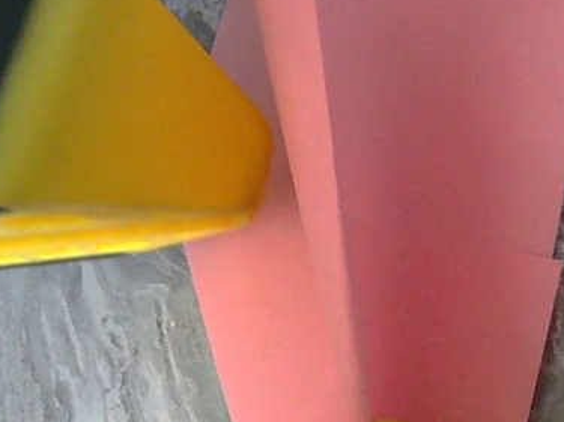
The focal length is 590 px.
Estimate the real-world distance between pixel (324, 189) and pixel (315, 268). -> 1.5 cm
what depth is pixel (11, 323) at -> 19.8 cm
Report the depth value at pixel (250, 47). -> 14.8 cm
